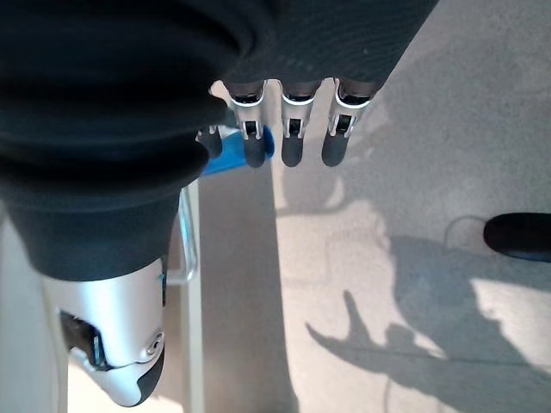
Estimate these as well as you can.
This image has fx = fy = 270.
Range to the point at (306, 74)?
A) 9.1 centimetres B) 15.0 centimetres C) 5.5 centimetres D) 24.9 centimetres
A)
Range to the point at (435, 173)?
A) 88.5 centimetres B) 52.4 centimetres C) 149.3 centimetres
B)
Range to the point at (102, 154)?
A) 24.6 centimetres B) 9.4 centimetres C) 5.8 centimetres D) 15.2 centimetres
C)
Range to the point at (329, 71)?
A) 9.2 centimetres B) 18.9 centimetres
A)
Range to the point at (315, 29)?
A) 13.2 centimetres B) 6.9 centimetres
B)
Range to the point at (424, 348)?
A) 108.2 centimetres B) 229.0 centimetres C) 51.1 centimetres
C)
